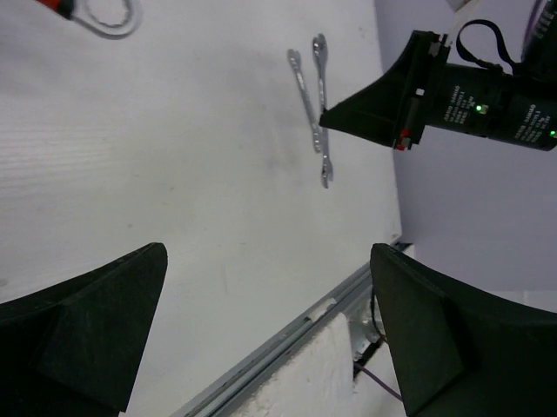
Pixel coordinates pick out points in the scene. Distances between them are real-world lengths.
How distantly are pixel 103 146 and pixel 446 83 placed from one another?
0.275 m

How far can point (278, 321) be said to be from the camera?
0.402 metres

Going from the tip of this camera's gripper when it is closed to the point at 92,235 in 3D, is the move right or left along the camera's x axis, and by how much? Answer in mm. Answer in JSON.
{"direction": "left", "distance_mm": 127}

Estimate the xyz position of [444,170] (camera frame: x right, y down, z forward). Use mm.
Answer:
(367, -95, 759)

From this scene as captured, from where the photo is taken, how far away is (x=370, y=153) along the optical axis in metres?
0.674

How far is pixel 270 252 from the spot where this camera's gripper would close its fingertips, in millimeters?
250

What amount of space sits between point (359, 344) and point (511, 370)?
1.780ft

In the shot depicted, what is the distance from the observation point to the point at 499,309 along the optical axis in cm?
7.5

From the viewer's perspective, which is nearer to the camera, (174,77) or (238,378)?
(174,77)

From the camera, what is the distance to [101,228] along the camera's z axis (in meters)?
0.243

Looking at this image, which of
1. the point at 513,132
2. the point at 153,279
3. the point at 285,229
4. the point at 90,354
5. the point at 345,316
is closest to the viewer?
the point at 90,354

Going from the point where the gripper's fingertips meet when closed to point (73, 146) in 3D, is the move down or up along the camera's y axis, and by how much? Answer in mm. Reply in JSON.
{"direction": "up", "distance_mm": 62}

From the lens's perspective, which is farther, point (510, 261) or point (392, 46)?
point (392, 46)

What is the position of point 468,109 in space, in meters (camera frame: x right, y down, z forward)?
(0.157, -0.086, 0.281)

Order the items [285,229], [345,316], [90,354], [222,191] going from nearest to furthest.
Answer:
[90,354] < [222,191] < [285,229] < [345,316]

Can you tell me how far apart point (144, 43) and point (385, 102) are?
215mm

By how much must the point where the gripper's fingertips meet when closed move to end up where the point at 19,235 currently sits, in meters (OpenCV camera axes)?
(-0.152, -0.003, 0.054)

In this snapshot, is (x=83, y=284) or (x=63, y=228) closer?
(x=83, y=284)

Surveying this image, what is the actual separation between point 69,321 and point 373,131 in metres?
0.302

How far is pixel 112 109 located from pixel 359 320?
47.2 centimetres

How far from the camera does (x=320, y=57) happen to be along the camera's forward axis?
53.1 centimetres

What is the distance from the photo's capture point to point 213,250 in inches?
12.90

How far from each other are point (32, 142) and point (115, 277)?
16.4 centimetres

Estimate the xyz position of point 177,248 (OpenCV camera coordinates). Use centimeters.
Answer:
(-9.0, 3.1, 29.4)

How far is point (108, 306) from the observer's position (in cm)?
10.0

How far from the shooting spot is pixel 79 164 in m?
0.234

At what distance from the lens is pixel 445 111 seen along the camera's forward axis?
0.943ft
